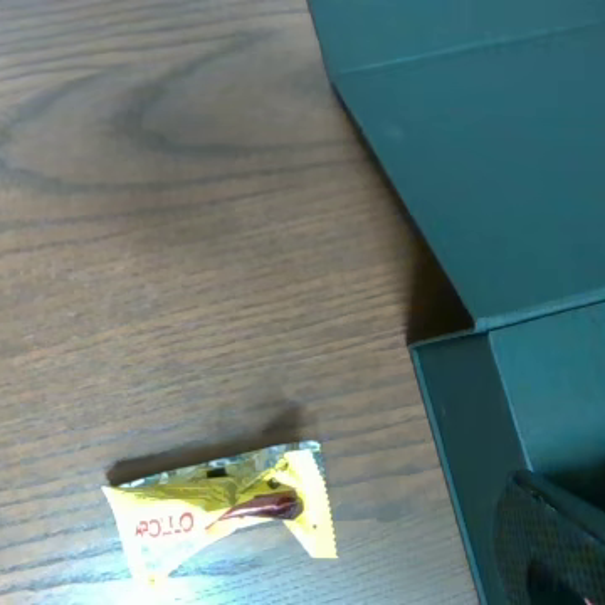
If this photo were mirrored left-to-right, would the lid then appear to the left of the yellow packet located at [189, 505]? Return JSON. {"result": "yes"}
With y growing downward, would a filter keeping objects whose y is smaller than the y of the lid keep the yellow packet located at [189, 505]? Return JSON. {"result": "no"}
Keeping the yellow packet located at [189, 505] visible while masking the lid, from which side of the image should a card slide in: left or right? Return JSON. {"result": "right"}
